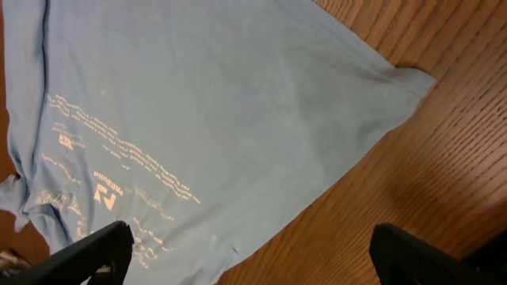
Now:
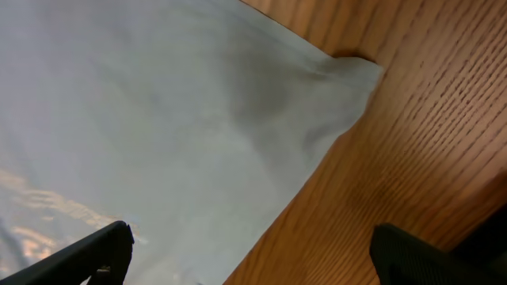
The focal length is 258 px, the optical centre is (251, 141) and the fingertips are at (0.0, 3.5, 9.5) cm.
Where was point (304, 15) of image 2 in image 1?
[379, 31]
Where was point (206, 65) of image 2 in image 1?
[289, 59]
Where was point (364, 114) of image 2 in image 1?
[412, 116]
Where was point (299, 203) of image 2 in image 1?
[341, 186]
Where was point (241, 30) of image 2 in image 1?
[323, 36]
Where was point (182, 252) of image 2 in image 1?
[226, 217]
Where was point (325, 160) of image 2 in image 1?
[371, 151]
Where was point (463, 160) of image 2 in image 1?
[494, 168]
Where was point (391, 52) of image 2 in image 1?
[444, 69]
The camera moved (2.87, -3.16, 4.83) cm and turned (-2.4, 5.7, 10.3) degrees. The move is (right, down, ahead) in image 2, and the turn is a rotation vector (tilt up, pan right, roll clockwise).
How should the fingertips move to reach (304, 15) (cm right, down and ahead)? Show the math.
Same point in image 1: (379, 31)
Lens distortion: small
Corrected for the turn = (379, 31) rotated by (2.4, -5.7, -10.3) degrees = (329, 4)
Parallax in x = 329 - 304 = 25 px
Pixels from centre = 329 - 251 = 78 px
Depth = (focal length * move right - pixels from centre * move ahead) / parallax = (258 * 2.87 - 78 * 4.83) / 25 = (740.46 - 376.74) / 25 = 363.72 / 25 = 14.5 cm
Right of the camera = (x - centre x) * depth / focal length = (304 - 251) * 14.5 / 258 = 3.0 cm
Down from the camera = (y - centre y) * depth / focal length = (15 - 141) * 14.5 / 258 = -7.1 cm
From the fingertips = (right, down, depth) - fingertips = (3.0, -7.1, 14.5) - (0.0, 3.5, 9.5) = (3.0, -10.6, 5.0) cm
Would the fingertips close on that exact spot? no
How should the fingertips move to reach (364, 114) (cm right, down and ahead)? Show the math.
Same point in image 1: (412, 116)
Lens distortion: small
Corrected for the turn = (412, 116) rotated by (2.4, -5.7, -10.3) degrees = (372, 82)
Parallax in y = 82 - 114 = -32 px
Pixels from centre = 82 - 141 = -59 px
Depth = (focal length * move down - pixels from centre * move ahead) / parallax = (258 * (-3.16) - (-59) * 4.83) / (-32) = (-815.28 - (-284.97)) / (-32) = -530.31 / (-32) = 16.6 cm
Right of the camera = (x - centre x) * depth / focal length = (364 - 251) * 16.6 / 258 = 7.3 cm
Down from the camera = (y - centre y) * depth / focal length = (114 - 141) * 16.6 / 258 = -1.7 cm
From the fingertips = (right, down, depth) - fingertips = (7.3, -1.7, 16.6) - (0.0, 3.5, 9.5) = (7.3, -5.2, 7.1) cm
Would the fingertips close on that exact spot? no
